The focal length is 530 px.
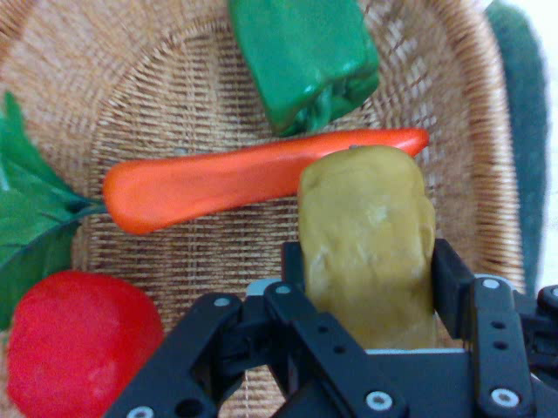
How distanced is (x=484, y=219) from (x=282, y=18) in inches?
5.32

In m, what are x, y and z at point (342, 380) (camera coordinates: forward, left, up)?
(0.096, -0.011, -0.031)

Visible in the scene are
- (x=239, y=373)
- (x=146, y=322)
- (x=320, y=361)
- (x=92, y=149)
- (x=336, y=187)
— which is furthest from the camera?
(x=92, y=149)

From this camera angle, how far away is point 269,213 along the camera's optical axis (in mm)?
309

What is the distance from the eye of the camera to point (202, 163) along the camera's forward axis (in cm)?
28.0

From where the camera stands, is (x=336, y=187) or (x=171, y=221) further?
(x=171, y=221)

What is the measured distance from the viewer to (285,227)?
0.308 metres

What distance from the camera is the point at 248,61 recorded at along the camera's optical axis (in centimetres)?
26.0

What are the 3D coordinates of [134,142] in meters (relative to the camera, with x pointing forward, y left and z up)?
(0.321, 0.088, 0.040)

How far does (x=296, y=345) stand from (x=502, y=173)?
0.513 ft

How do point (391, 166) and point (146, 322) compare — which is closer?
point (391, 166)

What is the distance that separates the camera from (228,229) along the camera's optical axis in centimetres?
30.9

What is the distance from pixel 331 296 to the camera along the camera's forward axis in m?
0.171

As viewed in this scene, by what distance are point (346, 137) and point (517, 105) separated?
0.297 feet

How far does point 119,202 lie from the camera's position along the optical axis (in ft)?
0.901

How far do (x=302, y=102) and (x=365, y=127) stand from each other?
0.065 metres

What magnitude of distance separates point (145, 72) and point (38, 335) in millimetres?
166

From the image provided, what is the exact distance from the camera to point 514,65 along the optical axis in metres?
0.284

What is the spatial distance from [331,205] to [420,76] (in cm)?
14.3

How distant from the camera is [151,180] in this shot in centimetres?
27.6

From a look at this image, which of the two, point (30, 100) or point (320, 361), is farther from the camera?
point (30, 100)

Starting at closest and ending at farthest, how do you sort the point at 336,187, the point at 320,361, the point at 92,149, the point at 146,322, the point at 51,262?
the point at 320,361 → the point at 336,187 → the point at 146,322 → the point at 51,262 → the point at 92,149

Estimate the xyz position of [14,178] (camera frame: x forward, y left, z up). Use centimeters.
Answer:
(26.7, 13.3, 1.5)
